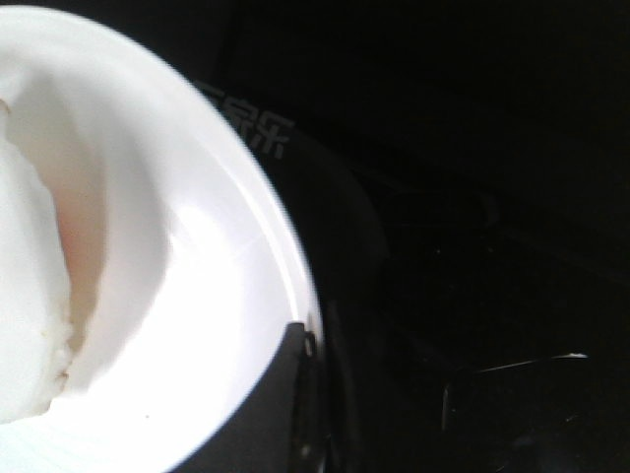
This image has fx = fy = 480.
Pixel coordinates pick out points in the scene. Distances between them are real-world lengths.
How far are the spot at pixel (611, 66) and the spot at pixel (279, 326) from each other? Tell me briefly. roughly 13.4 cm
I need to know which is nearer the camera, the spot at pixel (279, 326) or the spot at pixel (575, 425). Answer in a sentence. That would be the spot at pixel (279, 326).
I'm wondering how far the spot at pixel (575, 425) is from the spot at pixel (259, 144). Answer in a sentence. It comes to 14.5 cm.
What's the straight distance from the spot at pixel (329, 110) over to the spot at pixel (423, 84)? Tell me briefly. Roughly 3.5 cm in a straight line.
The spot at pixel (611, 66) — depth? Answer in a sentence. I'd estimate 15.7 cm.
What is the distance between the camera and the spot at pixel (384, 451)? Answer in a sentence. I'd say 6.5 cm.
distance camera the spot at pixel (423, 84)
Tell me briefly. Depth: 17.1 cm.
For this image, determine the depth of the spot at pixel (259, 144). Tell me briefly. Roughly 18.1 cm from the viewpoint.
